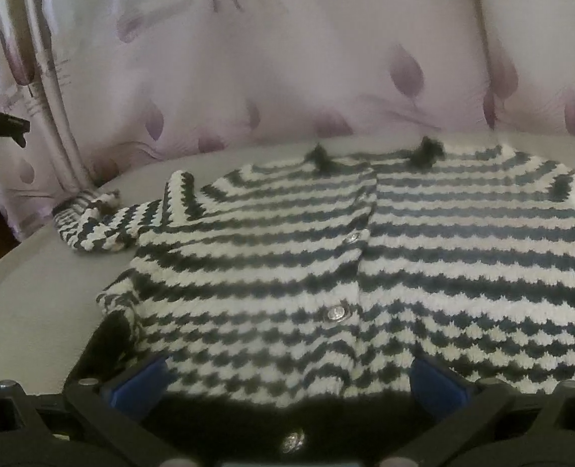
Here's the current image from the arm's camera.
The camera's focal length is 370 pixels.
So how far away from us is the black-and-white striped knit cardigan at (395, 285) in this picture?
Answer: 24.3 cm
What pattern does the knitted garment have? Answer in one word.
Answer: Striped
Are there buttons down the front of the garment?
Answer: Yes, there are buttons down its front.
Taking depth into account, what's the distance between the pale curtain at (294, 59) and the black-and-white striped knit cardigan at (395, 285)?
Answer: 46.3 cm
What depth does the camera see the pale curtain at (294, 59) at?
Answer: 57.3 cm
Quick sanity check: the spot at pixel (324, 270) more than 20 cm out from the camera? Answer yes or no.
Answer: yes
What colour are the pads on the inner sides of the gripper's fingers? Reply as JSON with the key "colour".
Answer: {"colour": "blue"}
